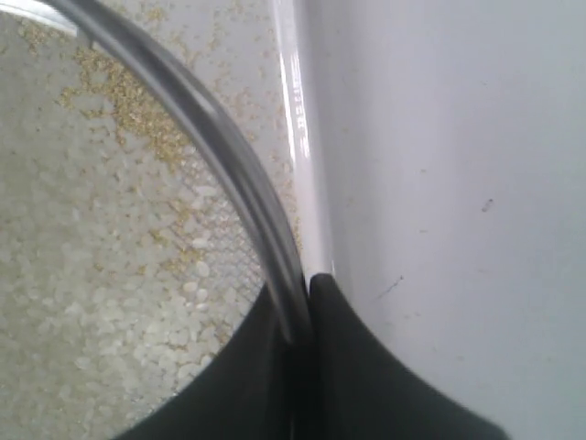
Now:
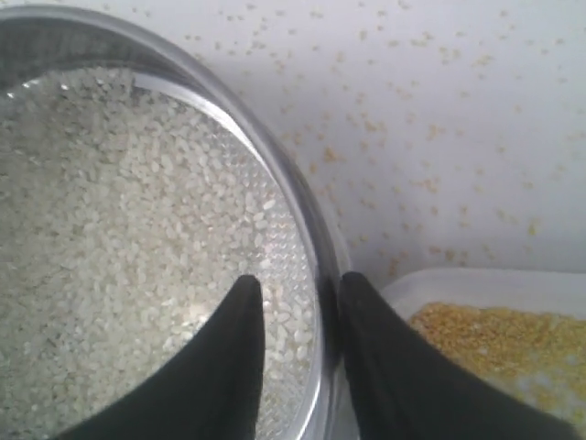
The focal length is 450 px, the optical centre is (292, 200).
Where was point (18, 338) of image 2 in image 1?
out of view
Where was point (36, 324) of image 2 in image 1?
out of view
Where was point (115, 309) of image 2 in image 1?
out of view
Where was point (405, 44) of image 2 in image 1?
out of view
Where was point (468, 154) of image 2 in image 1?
out of view
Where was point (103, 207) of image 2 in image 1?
out of view
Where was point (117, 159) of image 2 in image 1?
out of view
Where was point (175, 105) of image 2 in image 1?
out of view
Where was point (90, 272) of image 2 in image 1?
out of view
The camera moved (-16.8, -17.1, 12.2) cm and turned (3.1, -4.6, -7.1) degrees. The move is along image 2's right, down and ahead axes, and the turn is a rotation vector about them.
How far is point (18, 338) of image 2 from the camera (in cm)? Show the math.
In image 1: out of view, so can't triangulate
Depth by eye ≈ 17.0 cm
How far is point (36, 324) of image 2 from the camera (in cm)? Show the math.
In image 1: out of view, so can't triangulate
Depth by eye ≈ 17.1 cm
